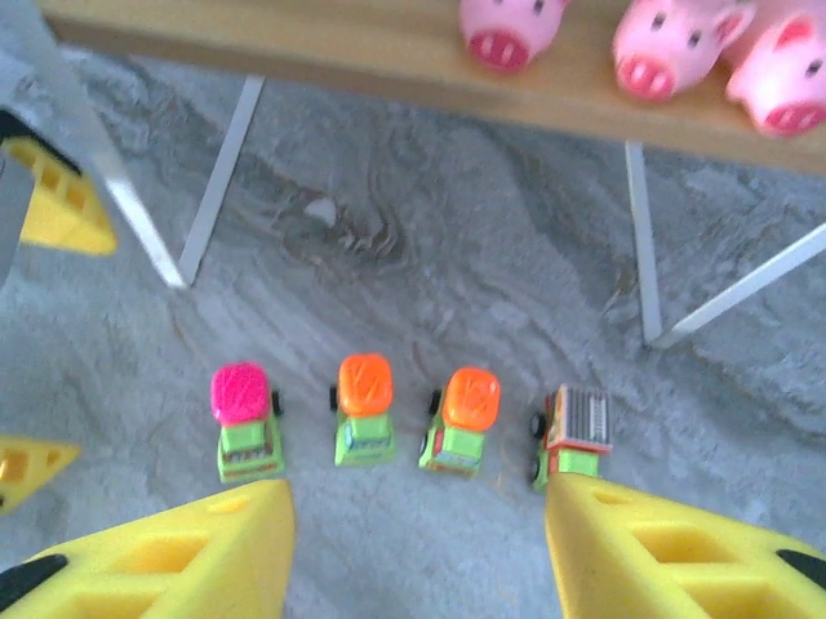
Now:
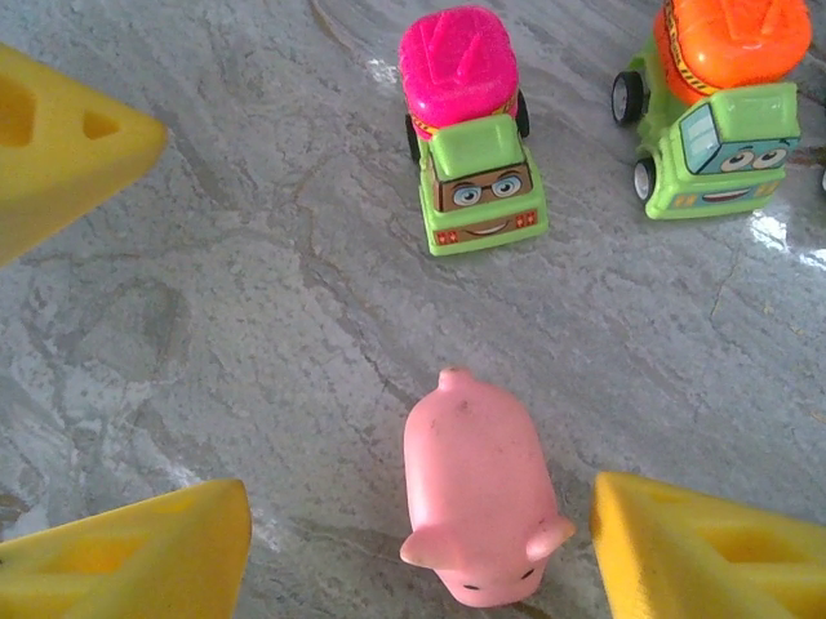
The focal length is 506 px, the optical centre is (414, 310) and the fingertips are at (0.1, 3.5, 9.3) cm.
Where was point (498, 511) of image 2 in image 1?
out of view
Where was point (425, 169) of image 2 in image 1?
[221, 436]
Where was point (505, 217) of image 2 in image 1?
[258, 466]
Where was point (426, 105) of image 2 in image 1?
[220, 413]
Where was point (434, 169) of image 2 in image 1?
[222, 444]
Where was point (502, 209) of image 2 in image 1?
[256, 462]
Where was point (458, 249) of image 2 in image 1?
[235, 479]
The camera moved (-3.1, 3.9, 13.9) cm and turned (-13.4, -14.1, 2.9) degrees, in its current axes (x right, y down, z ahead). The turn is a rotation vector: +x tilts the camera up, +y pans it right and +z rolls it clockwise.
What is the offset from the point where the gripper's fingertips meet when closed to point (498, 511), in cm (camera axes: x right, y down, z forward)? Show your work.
Same point in image 1: out of view, so can't triangulate
Depth by eye ~ 9.6 cm
Right of the camera = (x - centre x) * depth / focal length = (498 - 414) * 9.6 / 506 = 1.6 cm
Down from the camera = (y - centre y) * depth / focal length = (511 - 310) * 9.6 / 506 = 3.8 cm
Offset = (right, down, depth) - fingertips = (1.6, 3.8, 9.6) - (0.1, 3.5, 9.3) = (1.5, 0.3, 0.3) cm
Between the fingers? yes
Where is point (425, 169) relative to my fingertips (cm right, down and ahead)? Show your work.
Same point in image 1: (221, 436)
Lens distortion: small
With the camera's turn undone = (221, 436) rotated by (13.4, 14.1, -2.9) degrees = (361, 317)
Shift in y = 317 - 169 = 148 px
Pixels from centre = 317 - 310 = 7 px
Depth = (focal length * move down - pixels from centre * move ahead) / shift = (506 * 3.9 - 7 * 13.9) / 148 = (1973.4 - 97.3) / 148 = 1876.1 / 148 = 12.7 cm
Right of the camera = (x - centre x) * depth / focal length = (425 - 414) * 12.7 / 506 = 0.3 cm
Down from the camera = (y - centre y) * depth / focal length = (169 - 310) * 12.7 / 506 = -3.5 cm
Offset = (right, down, depth) - fingertips = (0.3, -3.5, 12.7) - (0.1, 3.5, 9.3) = (0.2, -7.0, 3.4) cm
Between the fingers? no
